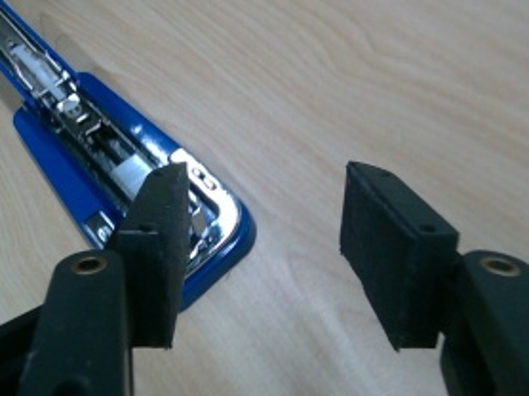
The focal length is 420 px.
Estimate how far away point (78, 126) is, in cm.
17.4
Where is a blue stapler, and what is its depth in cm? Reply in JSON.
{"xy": [96, 143], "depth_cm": 17.3}
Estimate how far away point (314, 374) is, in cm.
14.3
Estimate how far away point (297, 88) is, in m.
0.216
